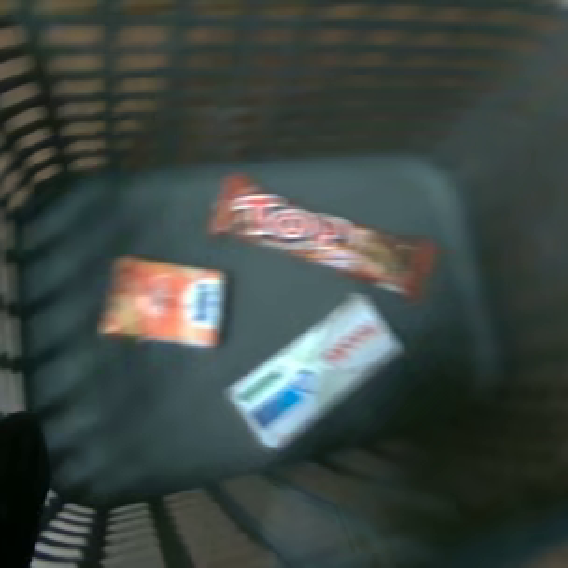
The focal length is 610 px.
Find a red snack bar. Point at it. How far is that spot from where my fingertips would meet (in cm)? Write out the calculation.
Where the fingertips would meet: pixel (334, 447), depth ~ 9.5 cm
Red snack bar: pixel (387, 260), depth ~ 49.5 cm
Forward = object depth - fingertip depth = 49.5 - 9.5 = 40.0 cm
Right of the fingertips ~ 3.9 cm
Down from the fingertips ~ -1.1 cm
Distance = sqrt(forward**2 + right**2 + down**2) = sqrt(40.0**2 + 3.9**2 + (-1.1)**2) = 40.2 cm
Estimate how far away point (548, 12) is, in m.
0.391
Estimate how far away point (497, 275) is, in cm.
50.4
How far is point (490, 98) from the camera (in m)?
0.467
